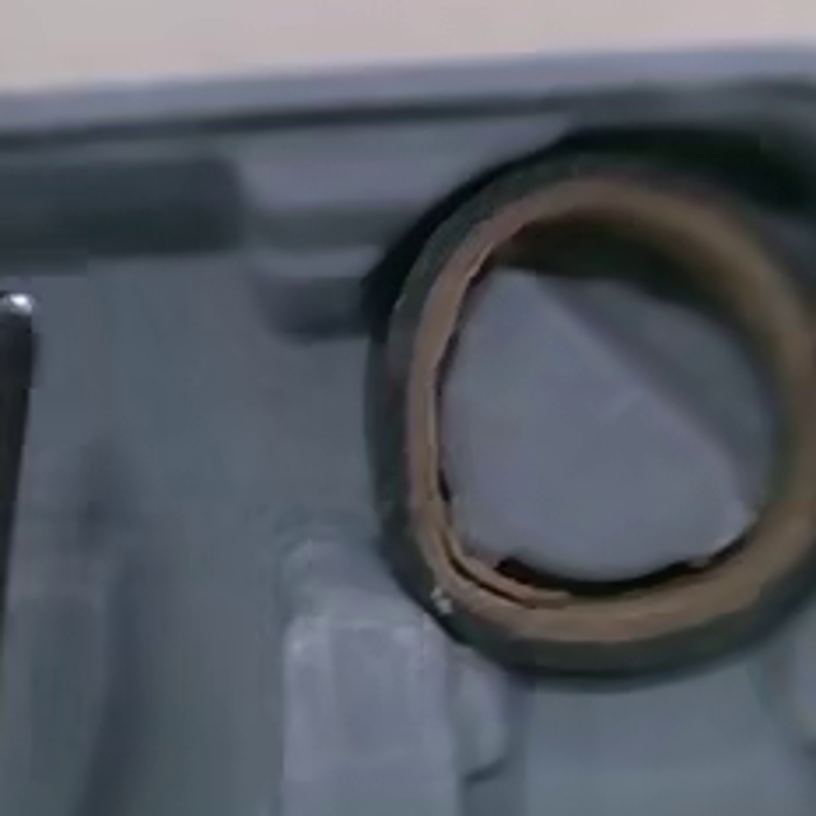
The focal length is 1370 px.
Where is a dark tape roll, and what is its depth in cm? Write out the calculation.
Position in the image: (688, 614)
Opposite edges: (596, 157), (617, 672)
Apparent size = √((617 − 596)² + (672 − 157)²) = 515 px
Physical size ≈ 4.3 cm
Depth = focal length × physical size / apparent size = 1370 × 4.3 / 515 = 11.4 cm
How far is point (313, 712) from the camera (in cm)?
11.3
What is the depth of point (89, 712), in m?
0.117
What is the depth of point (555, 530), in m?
0.115
